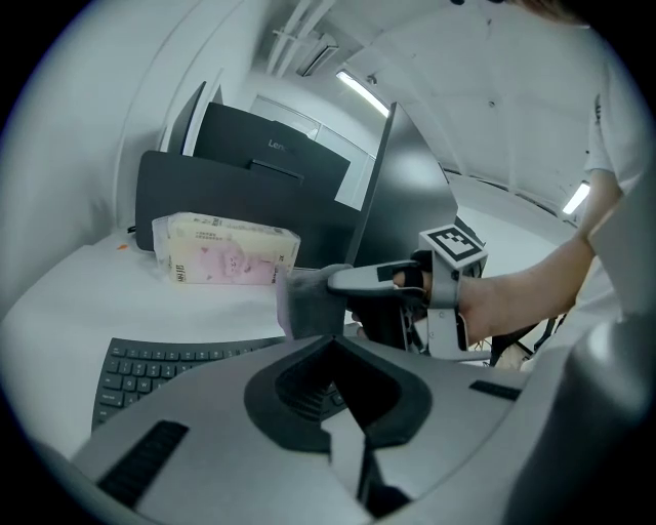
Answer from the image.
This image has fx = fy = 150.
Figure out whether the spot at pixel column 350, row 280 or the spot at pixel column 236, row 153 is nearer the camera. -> The spot at pixel column 350, row 280.
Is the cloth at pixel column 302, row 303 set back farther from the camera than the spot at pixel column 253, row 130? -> No.
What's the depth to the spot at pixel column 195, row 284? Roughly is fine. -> 26 centimetres.
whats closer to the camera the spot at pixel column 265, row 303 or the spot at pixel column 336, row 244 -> The spot at pixel column 265, row 303.
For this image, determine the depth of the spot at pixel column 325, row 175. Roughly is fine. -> 56 centimetres.
